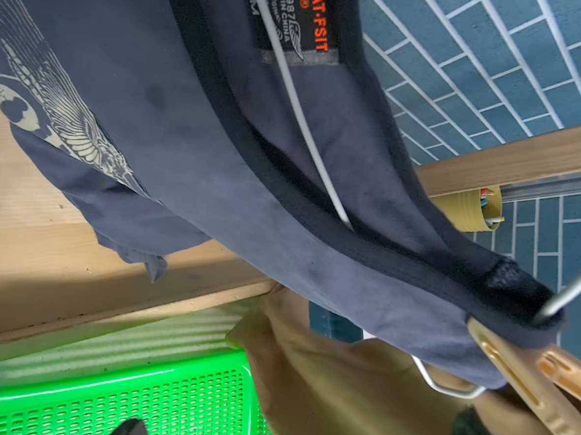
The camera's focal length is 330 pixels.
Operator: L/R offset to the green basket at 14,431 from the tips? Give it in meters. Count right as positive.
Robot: -0.270
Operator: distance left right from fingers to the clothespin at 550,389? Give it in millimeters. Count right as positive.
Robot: +96
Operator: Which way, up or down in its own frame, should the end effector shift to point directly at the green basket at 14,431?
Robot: down
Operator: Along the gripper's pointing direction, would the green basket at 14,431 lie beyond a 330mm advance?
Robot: No.
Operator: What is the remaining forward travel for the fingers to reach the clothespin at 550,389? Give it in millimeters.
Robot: 24
